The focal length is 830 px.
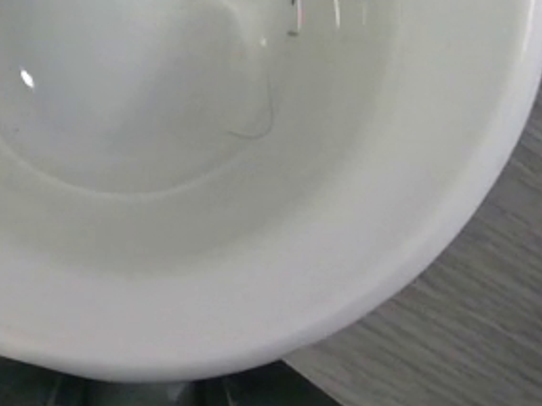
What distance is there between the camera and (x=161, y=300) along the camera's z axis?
9.6cm

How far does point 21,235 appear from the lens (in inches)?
4.05

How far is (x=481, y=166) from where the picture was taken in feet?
0.297

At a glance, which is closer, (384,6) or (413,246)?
(413,246)

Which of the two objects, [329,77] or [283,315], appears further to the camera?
[329,77]

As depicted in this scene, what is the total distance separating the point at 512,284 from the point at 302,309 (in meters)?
0.129

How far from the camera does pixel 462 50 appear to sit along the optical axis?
0.320ft

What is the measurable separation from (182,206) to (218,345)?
3.5cm

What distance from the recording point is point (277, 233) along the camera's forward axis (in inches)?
4.13

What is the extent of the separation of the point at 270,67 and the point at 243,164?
16mm

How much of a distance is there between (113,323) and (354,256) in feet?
0.092

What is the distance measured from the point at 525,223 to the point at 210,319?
13.1cm

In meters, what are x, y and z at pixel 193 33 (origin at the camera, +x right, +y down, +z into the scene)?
(-0.012, -0.027, 0.129)

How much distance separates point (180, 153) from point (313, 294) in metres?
0.045

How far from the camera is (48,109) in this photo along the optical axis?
0.124m

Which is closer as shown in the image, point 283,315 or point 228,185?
point 283,315

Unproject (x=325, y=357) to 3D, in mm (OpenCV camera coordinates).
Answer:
(12, 37, 203)

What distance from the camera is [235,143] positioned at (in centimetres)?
13.0

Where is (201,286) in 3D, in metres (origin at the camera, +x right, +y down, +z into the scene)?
(-0.009, 0.010, 0.098)

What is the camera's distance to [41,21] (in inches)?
4.87

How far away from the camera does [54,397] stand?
9.1cm
